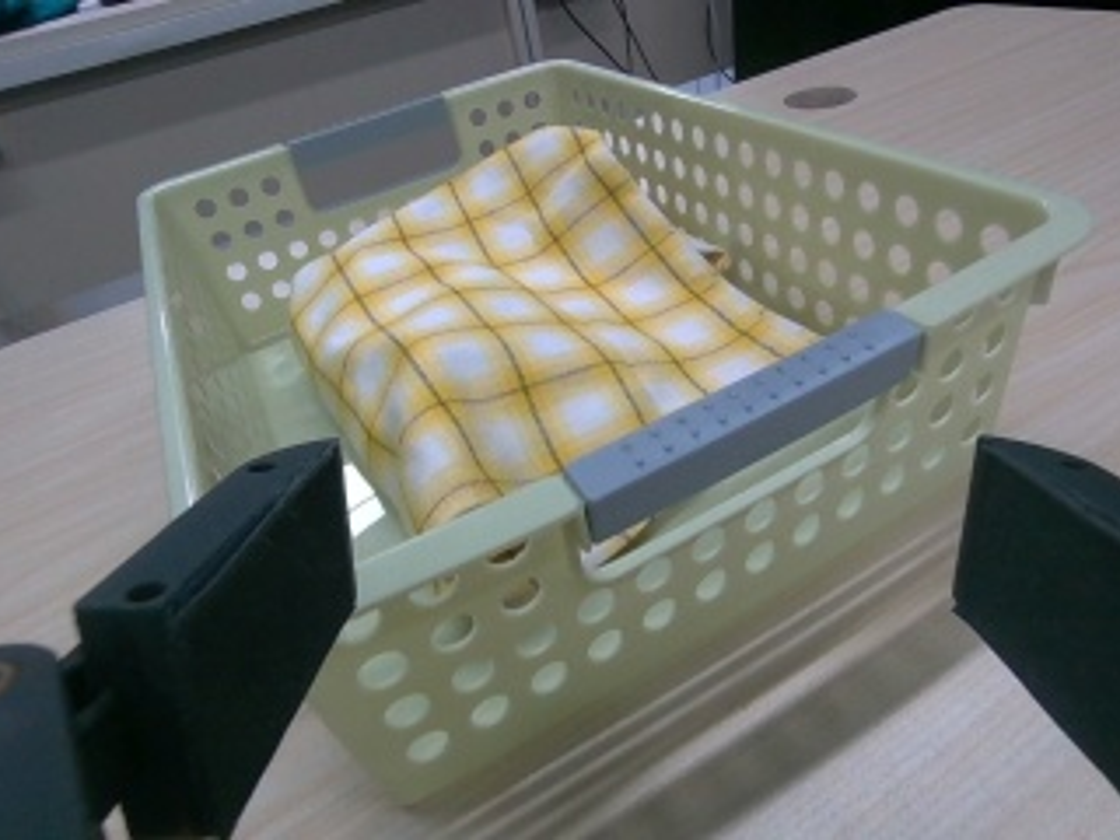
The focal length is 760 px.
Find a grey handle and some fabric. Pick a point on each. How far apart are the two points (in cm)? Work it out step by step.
Grey handle: at (722, 432), depth ≈ 13.8 cm
Fabric: at (519, 320), depth ≈ 26.0 cm
Offset across the image ≈ 6.1 cm
Depth offset = 26.0 − 13.8 = 12.2 cm
Total distance = √(offset across the image² + depth offset²) = √(6.1² + 12.2²) = 13.6 cm
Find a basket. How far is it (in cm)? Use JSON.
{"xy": [897, 250], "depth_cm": 23.4}
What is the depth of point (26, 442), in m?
0.339
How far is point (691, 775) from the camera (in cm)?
17.3
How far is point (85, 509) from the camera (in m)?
0.292
